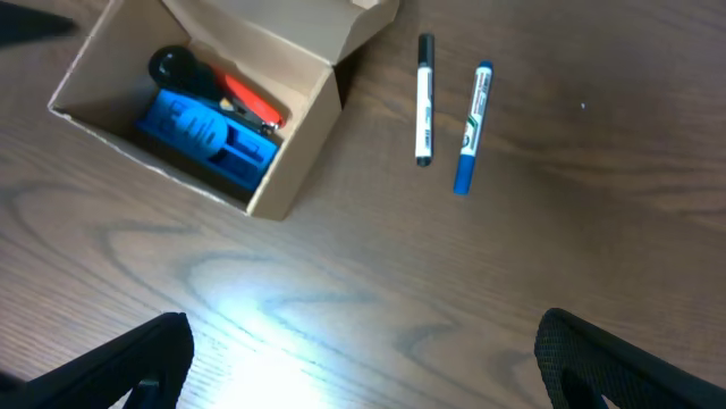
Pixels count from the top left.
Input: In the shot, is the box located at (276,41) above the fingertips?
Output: yes
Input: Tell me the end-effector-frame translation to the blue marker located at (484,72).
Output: 4.9 inches to the right; 1.5 inches up; 12.8 inches forward
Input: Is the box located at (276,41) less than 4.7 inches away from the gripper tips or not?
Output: no
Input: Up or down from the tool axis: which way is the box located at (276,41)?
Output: up
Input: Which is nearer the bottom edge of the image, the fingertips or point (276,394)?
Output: point (276,394)
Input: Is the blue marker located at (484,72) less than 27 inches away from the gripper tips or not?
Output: yes
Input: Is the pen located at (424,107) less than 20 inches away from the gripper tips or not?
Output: yes
